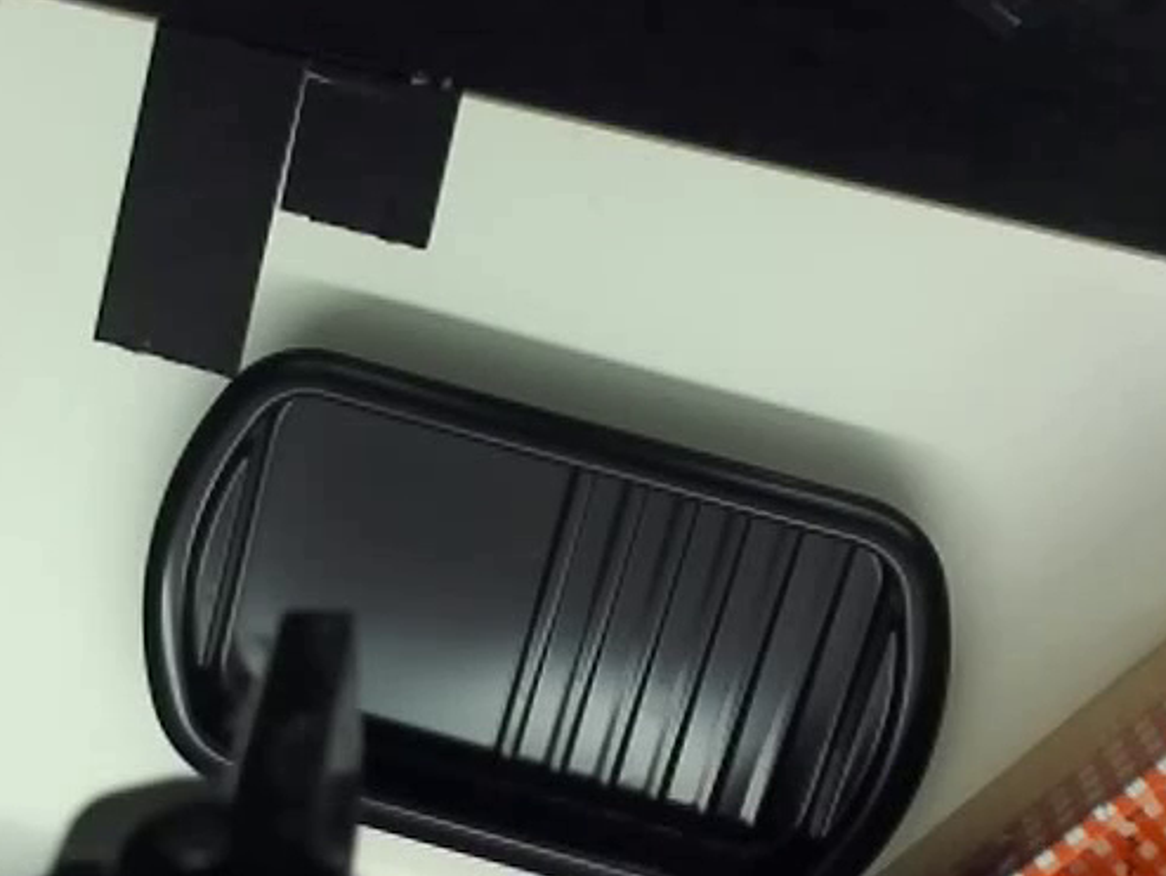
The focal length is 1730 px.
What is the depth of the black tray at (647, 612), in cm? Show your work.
True size ≈ 25.9 cm
Opposite edges: (157, 530), (926, 750)
Apparent size = √((926 − 157)² + (750 − 530)²) = 800 px
Distance from the camera = focal length × true size / apparent size = 1730 × 25.9 / 800 = 56.0 cm
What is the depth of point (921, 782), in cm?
55.7
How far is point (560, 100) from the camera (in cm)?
126.3
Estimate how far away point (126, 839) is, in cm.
11.7
